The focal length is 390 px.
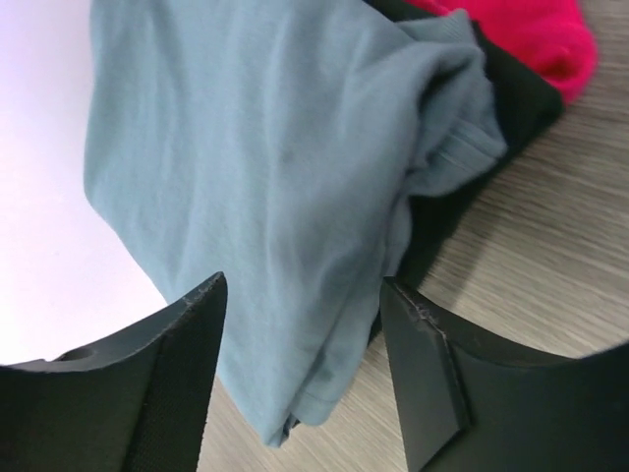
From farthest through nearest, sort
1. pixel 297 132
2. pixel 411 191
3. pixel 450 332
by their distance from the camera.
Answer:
1. pixel 297 132
2. pixel 411 191
3. pixel 450 332

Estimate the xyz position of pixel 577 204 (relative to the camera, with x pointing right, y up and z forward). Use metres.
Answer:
(0.101, 0.013, 0.147)

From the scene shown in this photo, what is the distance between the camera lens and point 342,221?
0.122 meters

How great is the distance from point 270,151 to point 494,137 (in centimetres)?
8.3

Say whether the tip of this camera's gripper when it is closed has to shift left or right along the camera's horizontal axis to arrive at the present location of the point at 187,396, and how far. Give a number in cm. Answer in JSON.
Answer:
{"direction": "left", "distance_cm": 3.0}

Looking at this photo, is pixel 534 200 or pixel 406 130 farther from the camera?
pixel 534 200

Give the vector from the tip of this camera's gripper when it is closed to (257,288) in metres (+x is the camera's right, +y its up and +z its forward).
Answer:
(-0.024, -0.006, 0.035)

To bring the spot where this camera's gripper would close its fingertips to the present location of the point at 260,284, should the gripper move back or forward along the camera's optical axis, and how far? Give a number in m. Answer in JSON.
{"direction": "forward", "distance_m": 0.032}

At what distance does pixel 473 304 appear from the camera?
183 mm

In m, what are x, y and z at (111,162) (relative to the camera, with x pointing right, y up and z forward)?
(-0.139, 0.051, 0.261)

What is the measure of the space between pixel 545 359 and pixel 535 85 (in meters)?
0.078

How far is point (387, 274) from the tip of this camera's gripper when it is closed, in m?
0.031

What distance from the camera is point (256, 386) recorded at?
0.189 meters

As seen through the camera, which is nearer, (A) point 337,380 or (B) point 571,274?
(B) point 571,274

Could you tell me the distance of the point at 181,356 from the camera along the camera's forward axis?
94 millimetres

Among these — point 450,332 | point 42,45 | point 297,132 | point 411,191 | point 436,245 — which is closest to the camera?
point 450,332

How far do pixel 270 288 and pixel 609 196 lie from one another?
0.137 metres

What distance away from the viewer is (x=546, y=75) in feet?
0.444

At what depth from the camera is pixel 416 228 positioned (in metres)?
0.142

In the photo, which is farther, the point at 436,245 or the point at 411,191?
the point at 436,245

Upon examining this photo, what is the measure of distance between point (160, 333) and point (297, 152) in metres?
0.080

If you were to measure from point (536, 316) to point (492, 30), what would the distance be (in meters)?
0.118

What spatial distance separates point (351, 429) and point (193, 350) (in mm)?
190

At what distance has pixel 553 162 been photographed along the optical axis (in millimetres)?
150

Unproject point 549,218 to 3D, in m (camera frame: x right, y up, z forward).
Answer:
(0.095, 0.008, 0.155)

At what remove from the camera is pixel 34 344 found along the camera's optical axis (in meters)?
0.401

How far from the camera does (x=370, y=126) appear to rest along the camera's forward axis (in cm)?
11.3
